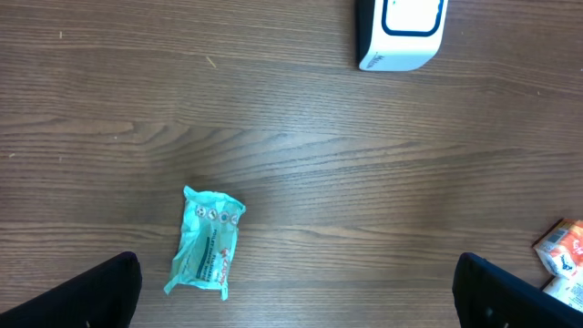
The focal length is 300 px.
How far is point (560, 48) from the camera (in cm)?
44.9
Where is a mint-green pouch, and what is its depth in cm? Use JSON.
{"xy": [213, 210], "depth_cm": 35.1}
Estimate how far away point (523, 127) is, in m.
0.44
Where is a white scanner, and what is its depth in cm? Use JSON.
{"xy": [399, 24], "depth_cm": 33.7}
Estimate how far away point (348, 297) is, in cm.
39.8
